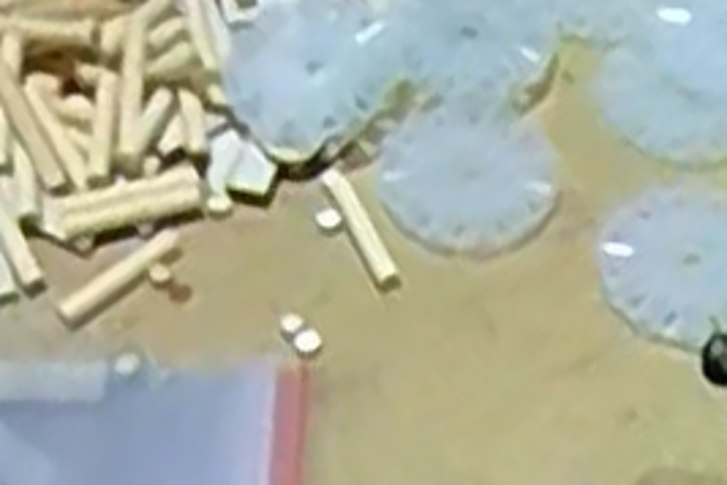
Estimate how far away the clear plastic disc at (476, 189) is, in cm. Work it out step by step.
Endpoints: (373, 180), (555, 180)
Real span ≈ 3.9 cm
Span in pixels = 555 − 373 = 182 px
Focal length ≈ 1830 px
Distance from the camera = focal length × real span / span in pixels = 1830 × 3.9 / 182 = 39.2 cm
